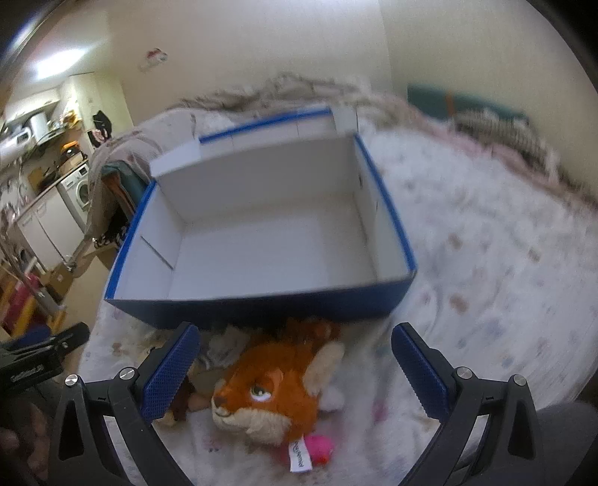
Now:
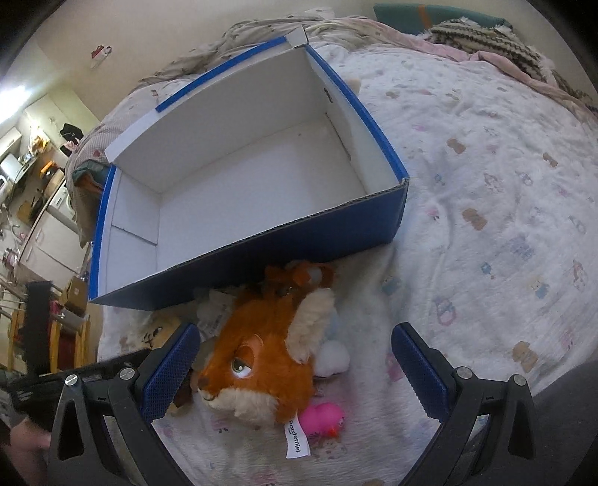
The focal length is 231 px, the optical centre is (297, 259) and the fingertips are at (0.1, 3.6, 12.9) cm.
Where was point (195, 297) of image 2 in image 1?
[212, 328]
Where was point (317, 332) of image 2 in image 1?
[327, 374]
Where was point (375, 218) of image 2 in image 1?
[382, 298]
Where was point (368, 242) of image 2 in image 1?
[372, 313]
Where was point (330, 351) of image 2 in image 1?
[332, 391]
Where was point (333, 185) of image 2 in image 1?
[348, 262]
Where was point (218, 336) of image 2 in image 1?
[228, 367]
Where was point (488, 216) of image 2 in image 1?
[470, 301]
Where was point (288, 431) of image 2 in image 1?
[292, 450]
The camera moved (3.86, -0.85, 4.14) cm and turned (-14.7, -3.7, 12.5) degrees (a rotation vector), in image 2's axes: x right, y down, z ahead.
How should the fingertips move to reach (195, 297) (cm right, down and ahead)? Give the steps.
Same point in image 1: (212, 328)
Lens distortion: small
Without the rotation = (212, 328) rotated by (14.7, 3.7, -12.5) degrees = (242, 280)
Parallax in x = 242 - 195 = 47 px
Pixels from centre = 242 - 297 = -55 px
Depth = (focal length · move right - pixels from centre · move ahead) / parallax = (231 · 3.86 - (-55) · 4.14) / 47 = (891.66 - (-227.7)) / 47 = 1119.36 / 47 = 23.8 cm
Right of the camera ≈ -11.4 cm
Down from the camera ≈ 4.2 cm
Offset = (right, down, depth) - fingertips = (-11.4, 4.2, 23.8) - (0.1, 3.6, 12.9) = (-11.5, 0.6, 10.9) cm
Between the fingers? no
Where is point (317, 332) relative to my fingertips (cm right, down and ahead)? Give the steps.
Same point in image 1: (327, 374)
Lens distortion: too large to triangulate
Estimated depth ≈ 14.4 cm
Right of the camera ≈ 1.3 cm
Down from the camera ≈ 4.7 cm
Offset = (right, down, depth) - fingertips = (1.3, 4.7, 14.4) - (0.1, 3.6, 12.9) = (1.2, 1.1, 1.5) cm
Between the fingers? maybe
